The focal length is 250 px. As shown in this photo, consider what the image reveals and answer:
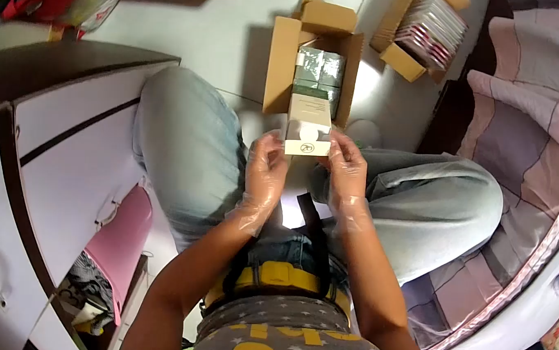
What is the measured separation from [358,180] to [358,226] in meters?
0.070

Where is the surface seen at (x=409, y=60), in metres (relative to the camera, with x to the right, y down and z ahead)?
(0.283, -0.256, 0.457)

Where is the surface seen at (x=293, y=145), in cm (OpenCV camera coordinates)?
(2.0, -4.4, 37.2)

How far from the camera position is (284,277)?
35.9cm

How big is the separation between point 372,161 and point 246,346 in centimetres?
42.5

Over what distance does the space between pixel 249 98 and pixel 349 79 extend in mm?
282

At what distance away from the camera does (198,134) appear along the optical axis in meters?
0.381

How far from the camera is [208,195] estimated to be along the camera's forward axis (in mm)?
395

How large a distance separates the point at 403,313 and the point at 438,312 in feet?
0.401

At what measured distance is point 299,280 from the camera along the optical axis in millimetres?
361

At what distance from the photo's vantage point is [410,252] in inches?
13.88

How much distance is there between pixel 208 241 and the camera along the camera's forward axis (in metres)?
0.360

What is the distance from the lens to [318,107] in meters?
0.428

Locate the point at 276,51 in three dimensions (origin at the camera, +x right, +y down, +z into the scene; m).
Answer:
(-0.006, -0.237, 0.443)

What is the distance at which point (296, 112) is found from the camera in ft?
1.332

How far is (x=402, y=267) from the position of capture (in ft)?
1.189
